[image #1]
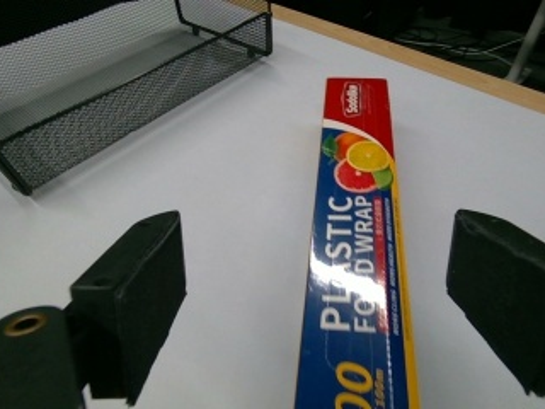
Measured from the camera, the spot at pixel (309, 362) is one hundred sixty-one millimetres away.
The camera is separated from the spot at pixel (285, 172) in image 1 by three hundred twenty-six millimetres.
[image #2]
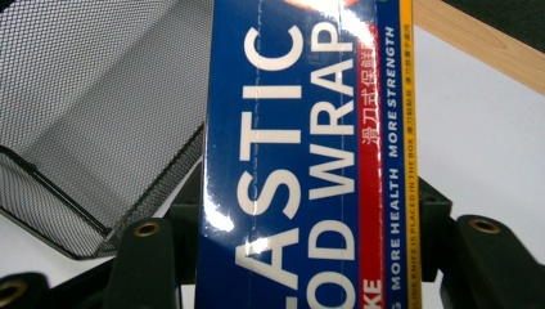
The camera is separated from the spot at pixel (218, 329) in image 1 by two hundred thirty-five millimetres.
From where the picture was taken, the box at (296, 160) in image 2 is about seventy-one millimetres away.
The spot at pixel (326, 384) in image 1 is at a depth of one hundred fifty-four millimetres.
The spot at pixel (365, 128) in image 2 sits seventy-two millimetres from the camera.
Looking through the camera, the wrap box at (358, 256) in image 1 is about one hundred ninety-four millimetres away.
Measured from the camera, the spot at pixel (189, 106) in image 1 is three hundred ninety-seven millimetres away.
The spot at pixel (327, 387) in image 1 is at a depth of one hundred fifty-three millimetres.
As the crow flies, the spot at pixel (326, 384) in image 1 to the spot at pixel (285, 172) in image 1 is two hundred one millimetres.
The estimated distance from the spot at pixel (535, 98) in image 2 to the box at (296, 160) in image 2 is three hundred eighty millimetres.
